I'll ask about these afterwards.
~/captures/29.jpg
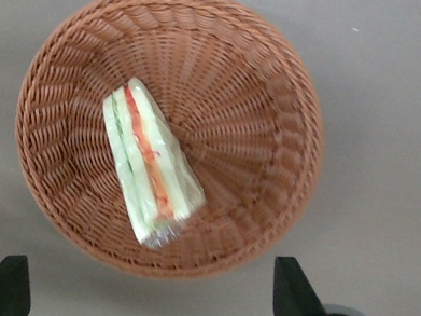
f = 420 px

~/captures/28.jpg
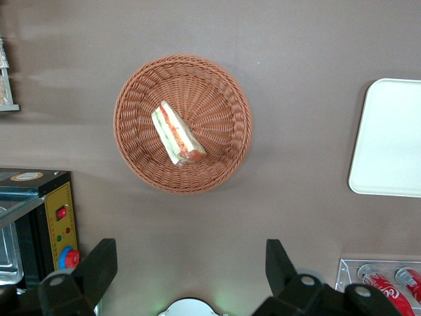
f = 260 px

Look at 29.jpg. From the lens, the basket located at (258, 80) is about 17 inches away.
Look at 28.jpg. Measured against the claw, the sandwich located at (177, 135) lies left.
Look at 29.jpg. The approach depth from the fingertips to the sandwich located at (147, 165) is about 8 inches.
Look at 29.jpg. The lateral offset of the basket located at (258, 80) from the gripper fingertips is 3 inches to the right.
